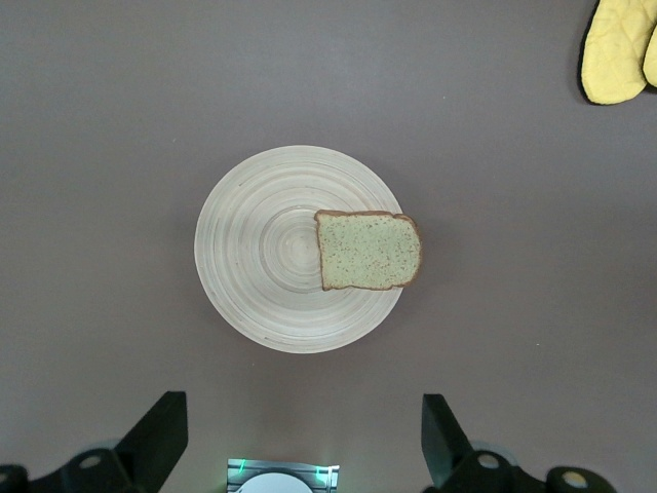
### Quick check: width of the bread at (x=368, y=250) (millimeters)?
Looks like 140 millimeters.

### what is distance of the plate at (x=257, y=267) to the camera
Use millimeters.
The camera is 583 millimeters from the plate at (x=257, y=267).

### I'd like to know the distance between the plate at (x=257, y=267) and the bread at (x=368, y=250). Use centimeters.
I'd say 16.5 centimeters.

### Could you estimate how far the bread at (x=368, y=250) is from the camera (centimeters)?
54.2 centimeters or so.

